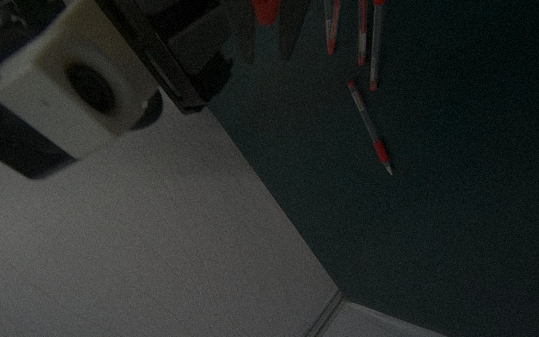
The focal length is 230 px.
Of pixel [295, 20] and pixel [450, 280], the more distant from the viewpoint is pixel [450, 280].
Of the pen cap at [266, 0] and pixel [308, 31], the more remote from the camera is pixel [308, 31].
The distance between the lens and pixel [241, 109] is 55.1 centimeters.
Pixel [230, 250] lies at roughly 67.1 centimeters from the camera.
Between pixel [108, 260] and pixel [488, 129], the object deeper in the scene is pixel [108, 260].
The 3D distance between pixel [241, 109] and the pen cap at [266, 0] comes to 48.9 centimeters.
